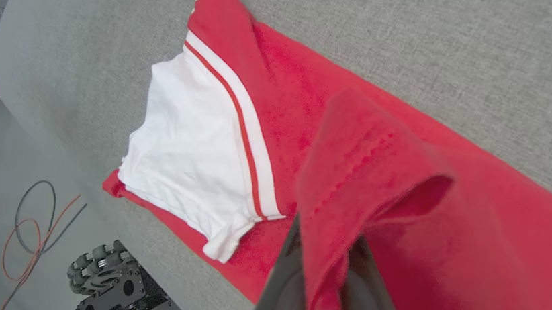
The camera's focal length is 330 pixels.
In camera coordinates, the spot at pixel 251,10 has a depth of 24.0cm.
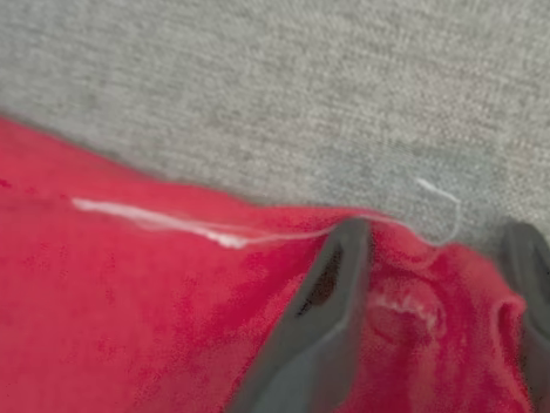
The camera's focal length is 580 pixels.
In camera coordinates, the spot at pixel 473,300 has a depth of 9.4cm.
